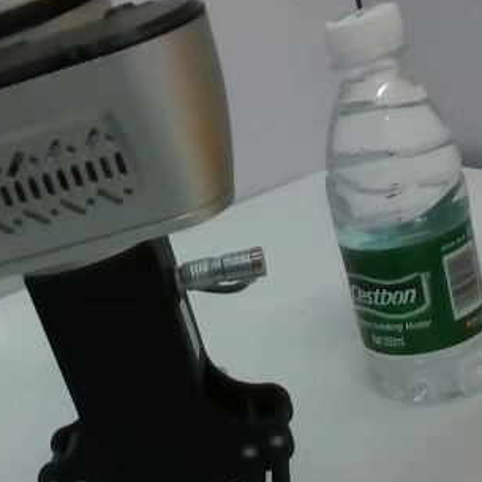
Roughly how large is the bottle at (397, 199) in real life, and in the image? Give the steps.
Real span ≈ 17.7 cm
Edges: (357, 11), (441, 399)
Span in the image = √((441 - 357)² + (399 - 11)²) = 397 px
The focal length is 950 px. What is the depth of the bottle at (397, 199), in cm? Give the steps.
Distance = focal length × real span / span in the image = 950 × 17.7 / 397 = 42.4 cm
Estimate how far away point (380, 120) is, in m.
0.408
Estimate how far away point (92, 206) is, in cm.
22.4
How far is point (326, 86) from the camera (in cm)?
86.8
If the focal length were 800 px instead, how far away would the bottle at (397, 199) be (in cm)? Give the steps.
Distance = focal length × real span / span in the image = 800 × 17.7 / 397 = 35.7 cm
